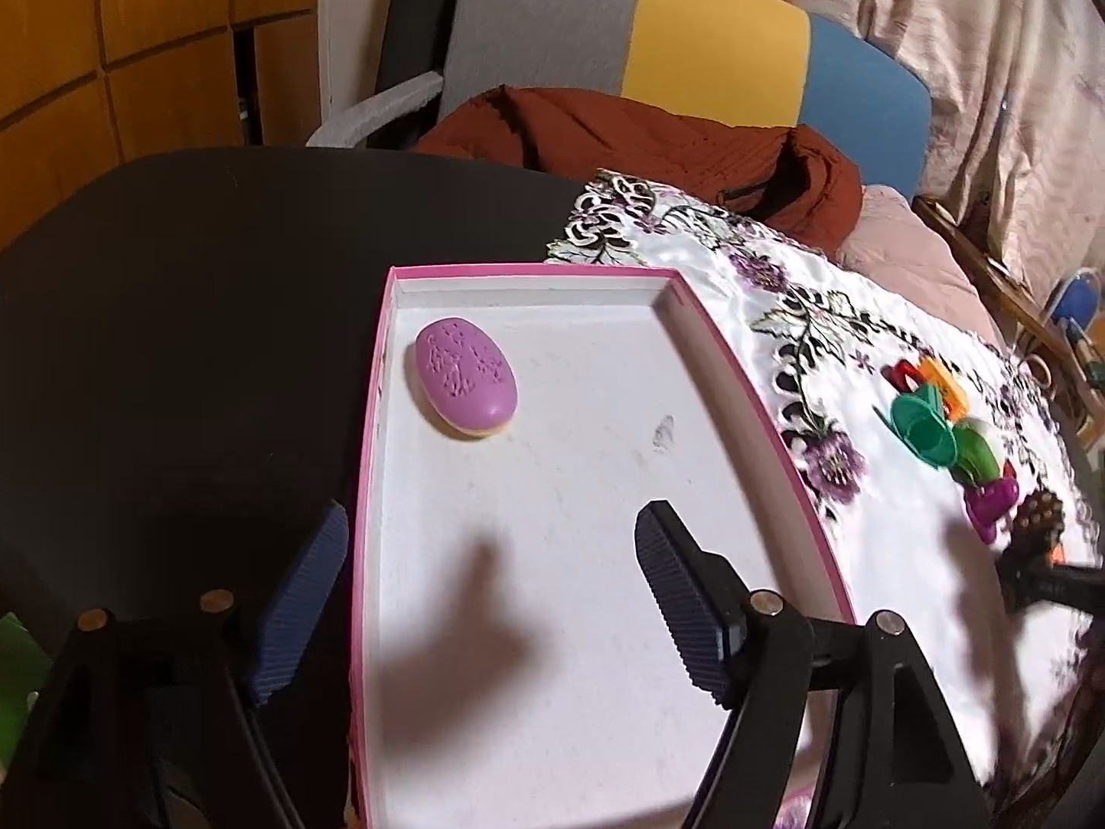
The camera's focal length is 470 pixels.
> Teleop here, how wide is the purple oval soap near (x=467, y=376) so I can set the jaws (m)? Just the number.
0.044
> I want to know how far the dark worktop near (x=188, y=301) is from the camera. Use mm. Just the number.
291
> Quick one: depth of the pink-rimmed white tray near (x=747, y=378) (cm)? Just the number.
22.7
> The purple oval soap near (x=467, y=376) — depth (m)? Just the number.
0.220
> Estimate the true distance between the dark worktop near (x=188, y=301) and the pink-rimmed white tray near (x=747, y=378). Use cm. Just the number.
36.9
